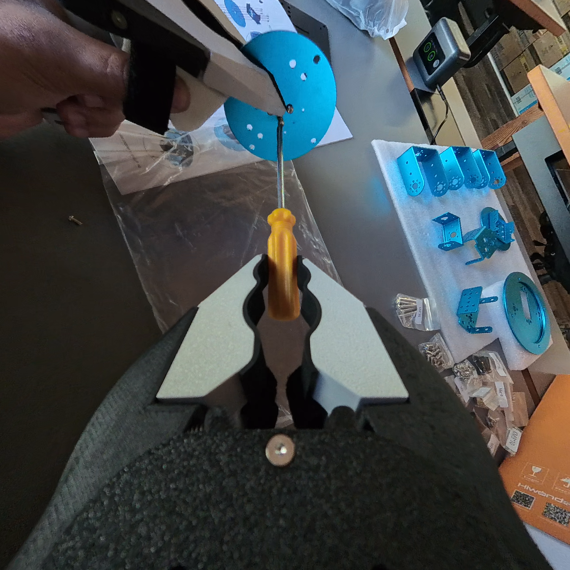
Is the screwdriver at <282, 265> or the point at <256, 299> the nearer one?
point at <256, 299>
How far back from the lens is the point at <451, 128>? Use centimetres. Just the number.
44.5
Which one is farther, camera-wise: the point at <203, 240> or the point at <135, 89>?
point at <203, 240>
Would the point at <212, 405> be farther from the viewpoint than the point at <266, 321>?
no
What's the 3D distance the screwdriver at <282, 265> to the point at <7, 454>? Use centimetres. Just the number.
18.4
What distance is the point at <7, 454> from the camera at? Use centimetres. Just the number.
13.2
